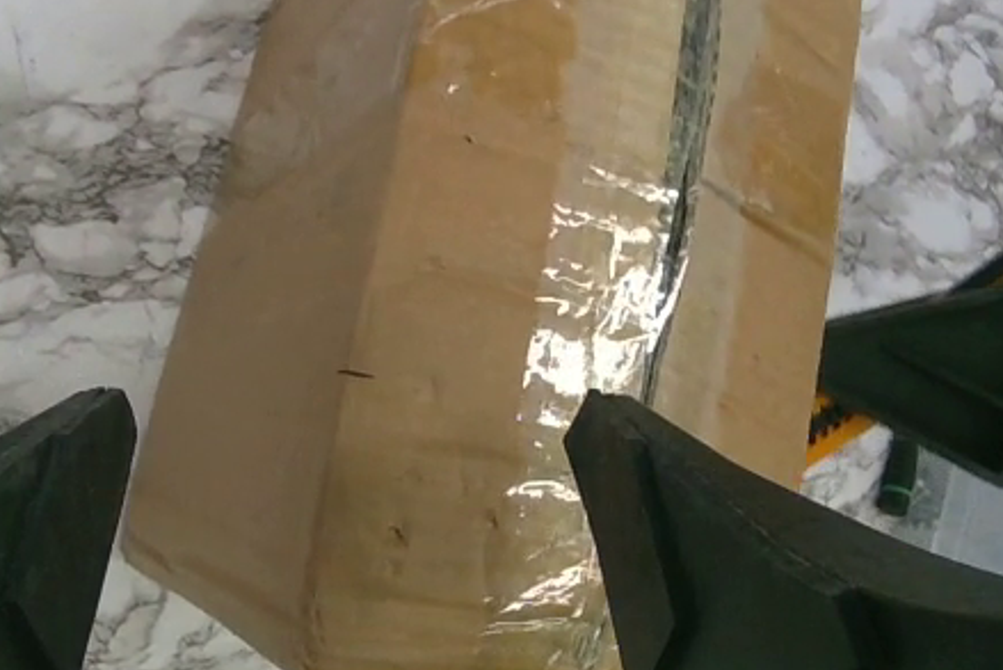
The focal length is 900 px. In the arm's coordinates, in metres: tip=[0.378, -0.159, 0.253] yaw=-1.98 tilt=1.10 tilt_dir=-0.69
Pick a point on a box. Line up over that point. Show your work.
Box: at (547, 197)
Where the gripper would land: (95, 430)
Gap right in the image ~ 0.058 m
Gap up in the image ~ 0.049 m
Image right, in the arm's axes = (cos(yaw), sin(yaw)) = (cos(-1.98), sin(-1.98)) = (-0.398, -0.917)
Image up, in the arm's axes = (-sin(yaw), cos(yaw)) = (0.917, -0.398)
Move = gap right * image right + gap up * image up = 0.058 * (-0.398, -0.917) + 0.049 * (0.917, -0.398) = (0.022, -0.073) m
Target = tip + move = (0.378, -0.159) + (0.022, -0.073) = (0.400, -0.232) m
Length of the move = sqrt(0.022**2 + (-0.073)**2) = 0.076 m
Already lined up (within 0.02 m)? 0.076 >= 0.02, so no
